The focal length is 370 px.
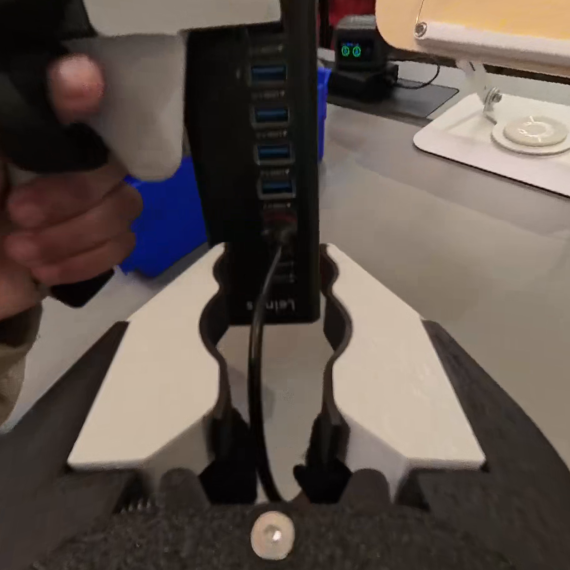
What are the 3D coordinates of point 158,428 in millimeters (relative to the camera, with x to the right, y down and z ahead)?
(-23, 27, 68)

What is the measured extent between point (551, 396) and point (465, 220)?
179 millimetres

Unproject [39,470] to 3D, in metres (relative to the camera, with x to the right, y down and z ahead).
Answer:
(-0.041, 0.031, 0.061)

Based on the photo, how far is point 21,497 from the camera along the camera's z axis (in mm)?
57

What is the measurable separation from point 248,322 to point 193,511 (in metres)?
0.113

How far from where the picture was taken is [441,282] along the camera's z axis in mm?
315

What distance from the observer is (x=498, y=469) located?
62mm

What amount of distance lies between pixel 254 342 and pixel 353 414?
2.03 inches

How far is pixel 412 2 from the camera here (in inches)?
14.04

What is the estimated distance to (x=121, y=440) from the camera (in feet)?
0.215

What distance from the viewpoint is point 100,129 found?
0.121 m

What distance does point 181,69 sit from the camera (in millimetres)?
112

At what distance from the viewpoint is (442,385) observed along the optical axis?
77 millimetres

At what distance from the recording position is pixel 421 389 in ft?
0.248

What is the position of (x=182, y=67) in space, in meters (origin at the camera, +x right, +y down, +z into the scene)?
(-0.032, -0.067, 0.112)
